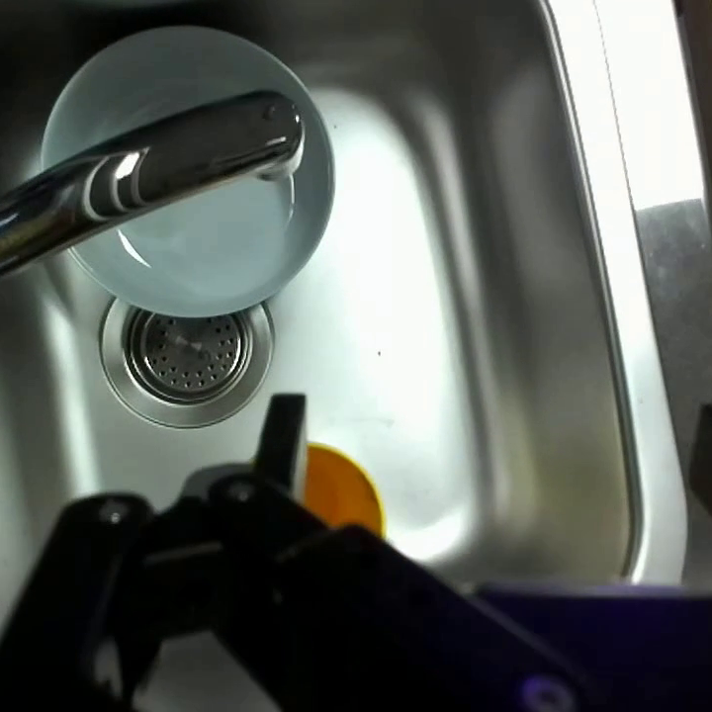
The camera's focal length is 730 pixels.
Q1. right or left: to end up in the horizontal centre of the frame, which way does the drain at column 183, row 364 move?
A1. right

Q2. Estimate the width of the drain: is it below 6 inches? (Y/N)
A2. Y

